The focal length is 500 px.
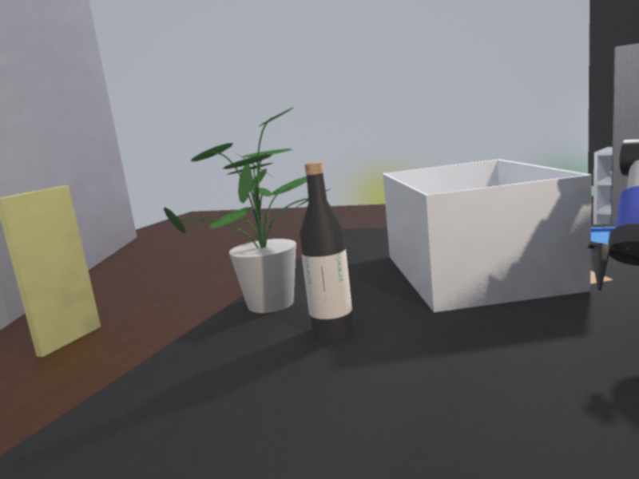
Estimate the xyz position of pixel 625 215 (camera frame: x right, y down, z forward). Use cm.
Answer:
(43.2, -3.3, 71.1)

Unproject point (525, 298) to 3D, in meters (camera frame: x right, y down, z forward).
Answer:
(0.386, 0.110, 0.943)

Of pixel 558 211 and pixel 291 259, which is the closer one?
pixel 558 211

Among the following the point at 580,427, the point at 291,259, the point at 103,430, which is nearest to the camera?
the point at 580,427

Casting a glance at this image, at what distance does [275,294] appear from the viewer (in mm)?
1020

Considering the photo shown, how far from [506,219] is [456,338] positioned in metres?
0.243

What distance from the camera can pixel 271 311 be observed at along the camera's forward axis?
3.383ft

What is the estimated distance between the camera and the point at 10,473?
607 mm

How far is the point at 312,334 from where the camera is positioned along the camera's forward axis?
0.891 metres

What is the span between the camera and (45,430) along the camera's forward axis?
0.691m

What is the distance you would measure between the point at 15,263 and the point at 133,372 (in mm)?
2094

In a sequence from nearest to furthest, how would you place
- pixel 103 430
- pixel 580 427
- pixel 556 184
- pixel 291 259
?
pixel 580 427
pixel 103 430
pixel 556 184
pixel 291 259

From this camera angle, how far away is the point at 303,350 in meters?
0.841

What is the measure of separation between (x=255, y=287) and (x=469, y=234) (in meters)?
0.425

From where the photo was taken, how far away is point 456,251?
913 millimetres

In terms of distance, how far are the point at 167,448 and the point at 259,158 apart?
561 mm

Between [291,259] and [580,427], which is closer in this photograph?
[580,427]

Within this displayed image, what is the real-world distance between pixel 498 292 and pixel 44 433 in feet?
2.514

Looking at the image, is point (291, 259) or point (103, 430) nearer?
point (103, 430)

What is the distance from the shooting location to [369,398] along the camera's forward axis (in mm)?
676

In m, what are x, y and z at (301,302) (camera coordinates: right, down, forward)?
(-0.038, 0.134, 1.064)

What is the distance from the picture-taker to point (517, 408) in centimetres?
61.8

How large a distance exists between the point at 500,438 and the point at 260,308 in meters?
0.571
